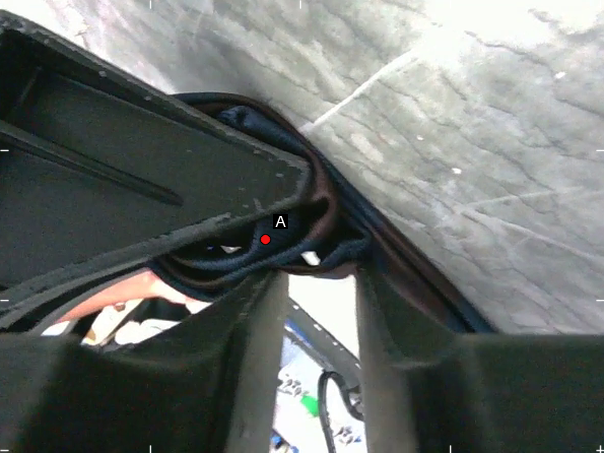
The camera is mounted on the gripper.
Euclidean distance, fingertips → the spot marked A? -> approx. 3.1 centimeters
